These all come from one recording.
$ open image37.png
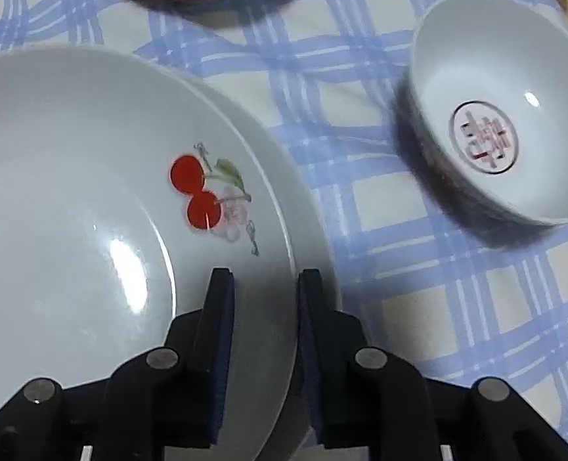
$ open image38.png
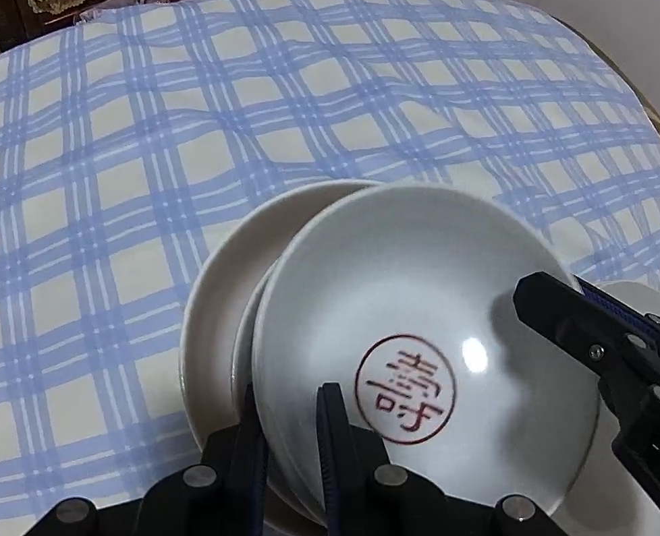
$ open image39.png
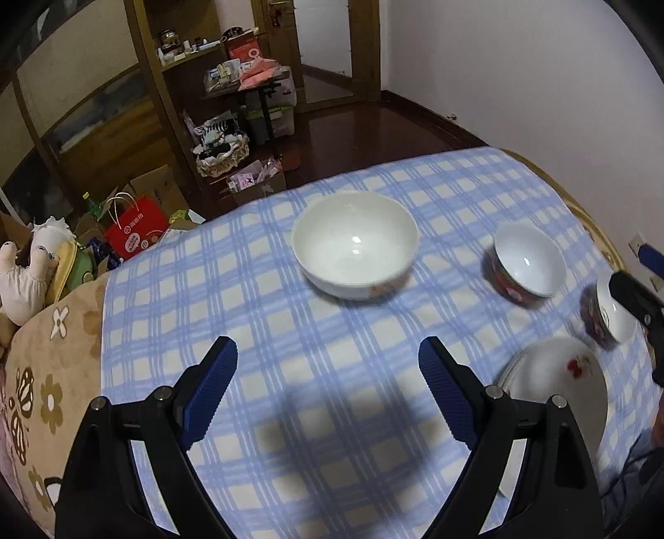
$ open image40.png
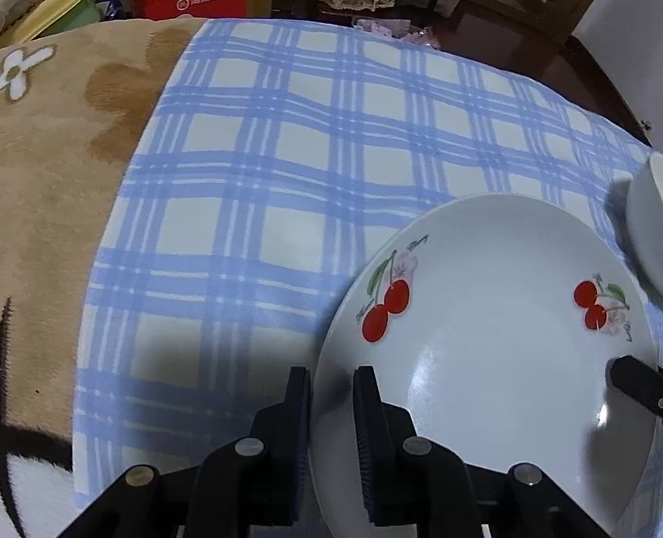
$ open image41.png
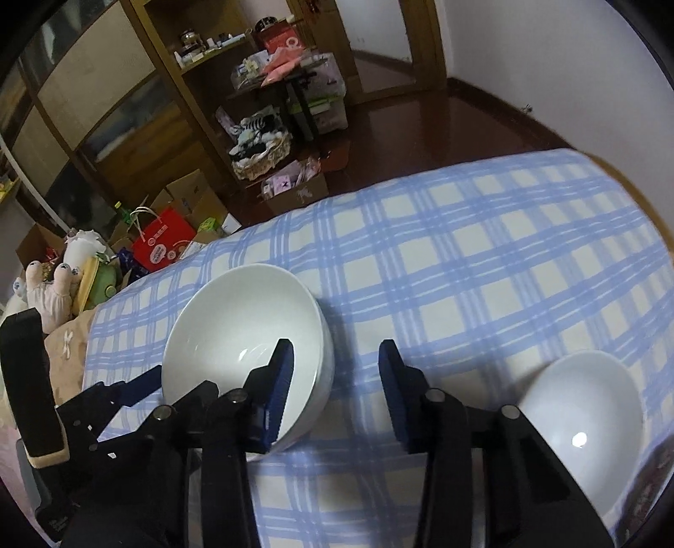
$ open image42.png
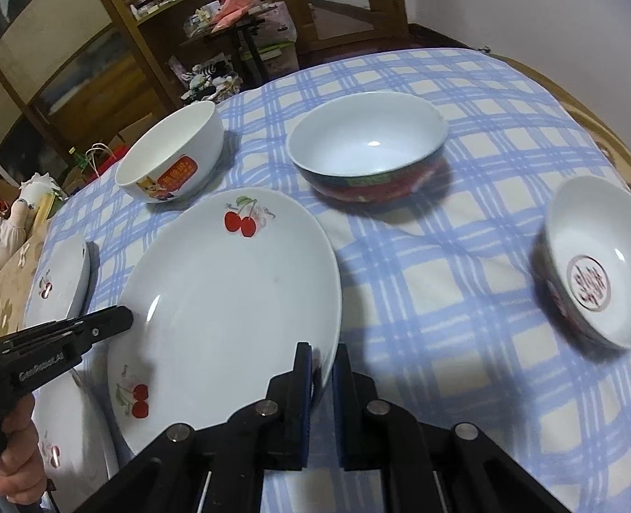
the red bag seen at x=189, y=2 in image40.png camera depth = 53 centimetres.
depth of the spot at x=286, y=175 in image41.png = 94 centimetres.
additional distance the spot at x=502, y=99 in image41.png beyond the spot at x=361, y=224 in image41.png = 76 centimetres.
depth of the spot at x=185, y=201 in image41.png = 83 centimetres.
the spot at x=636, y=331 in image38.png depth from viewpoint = 10 centimetres.
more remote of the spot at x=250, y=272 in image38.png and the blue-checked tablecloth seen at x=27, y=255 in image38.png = The blue-checked tablecloth seen at x=27, y=255 in image38.png.
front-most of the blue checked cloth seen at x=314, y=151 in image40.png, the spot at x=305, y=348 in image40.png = The spot at x=305, y=348 in image40.png.
